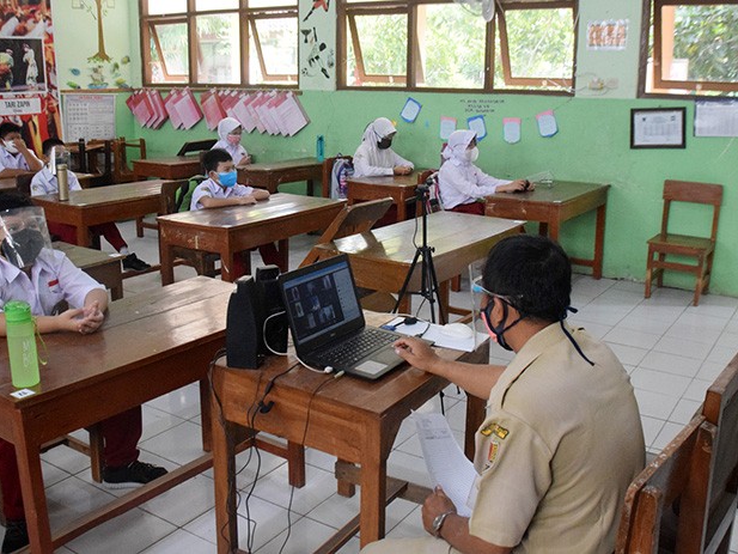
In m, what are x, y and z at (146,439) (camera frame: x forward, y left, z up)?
(3.17, 0.92, -0.67)

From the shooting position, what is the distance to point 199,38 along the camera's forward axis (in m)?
7.79

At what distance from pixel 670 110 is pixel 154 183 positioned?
12.4ft

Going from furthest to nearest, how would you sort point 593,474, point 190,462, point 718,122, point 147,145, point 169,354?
point 147,145 > point 718,122 > point 190,462 > point 169,354 > point 593,474

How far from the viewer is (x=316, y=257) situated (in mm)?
3504

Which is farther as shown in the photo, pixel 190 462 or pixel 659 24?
pixel 659 24

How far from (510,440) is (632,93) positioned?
184 inches

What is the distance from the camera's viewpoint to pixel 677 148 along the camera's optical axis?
533 centimetres

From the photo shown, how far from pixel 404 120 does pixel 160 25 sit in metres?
3.23

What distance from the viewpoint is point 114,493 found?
2.75 metres

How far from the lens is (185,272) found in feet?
19.4

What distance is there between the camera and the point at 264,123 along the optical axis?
293 inches

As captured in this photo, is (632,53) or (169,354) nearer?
(169,354)

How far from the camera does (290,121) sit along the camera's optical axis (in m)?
7.26

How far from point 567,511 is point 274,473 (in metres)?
1.73

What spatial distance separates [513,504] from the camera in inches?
51.9

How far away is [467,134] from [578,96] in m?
0.89

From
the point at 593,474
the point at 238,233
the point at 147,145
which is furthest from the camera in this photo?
the point at 147,145

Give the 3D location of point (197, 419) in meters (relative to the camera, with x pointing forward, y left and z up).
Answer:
(3.38, 0.75, -0.63)

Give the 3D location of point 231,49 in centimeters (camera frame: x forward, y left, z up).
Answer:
(759, 136, 225)

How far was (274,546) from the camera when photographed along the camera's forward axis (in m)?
2.43

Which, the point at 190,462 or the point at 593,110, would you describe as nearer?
the point at 190,462

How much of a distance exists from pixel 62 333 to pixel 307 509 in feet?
3.32
